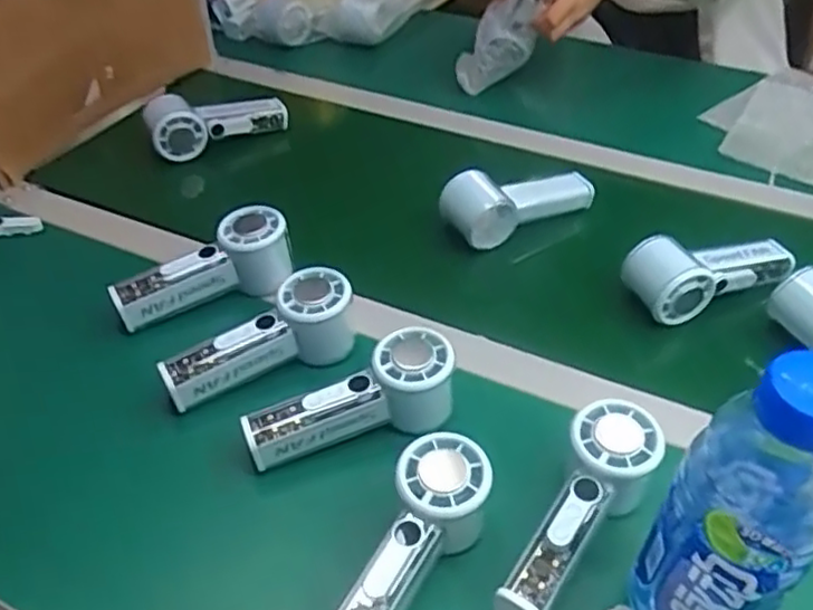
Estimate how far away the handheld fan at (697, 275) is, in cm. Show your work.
Edge pixels: (639, 297), (774, 239)
Real span ≈ 12.9 cm
Span in pixels = √((774 − 639)² + (297 − 239)²) = 147 px
Focal length ≈ 730 px
Depth = focal length × real span ÷ span in pixels = 730 × 12.9 ÷ 147 = 64.1 cm
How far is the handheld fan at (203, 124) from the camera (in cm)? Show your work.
Edge pixels: (152, 147), (284, 104)
Real span ≈ 15.6 cm
Span in pixels = √((284 − 152)² + (147 − 104)²) = 139 px
Depth = focal length × real span ÷ span in pixels = 730 × 15.6 ÷ 139 = 81.9 cm
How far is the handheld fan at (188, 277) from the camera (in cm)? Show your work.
Edge pixels: (108, 292), (290, 243)
Real span ≈ 16.3 cm
Span in pixels = √((290 − 108)² + (292 − 243)²) = 188 px
Depth = focal length × real span ÷ span in pixels = 730 × 16.3 ÷ 188 = 63.3 cm
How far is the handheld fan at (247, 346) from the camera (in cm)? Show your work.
Edge pixels: (156, 366), (351, 300)
Real span ≈ 16.0 cm
Span in pixels = √((351 − 156)² + (366 − 300)²) = 206 px
Depth = focal length × real span ÷ span in pixels = 730 × 16.0 ÷ 206 = 56.7 cm
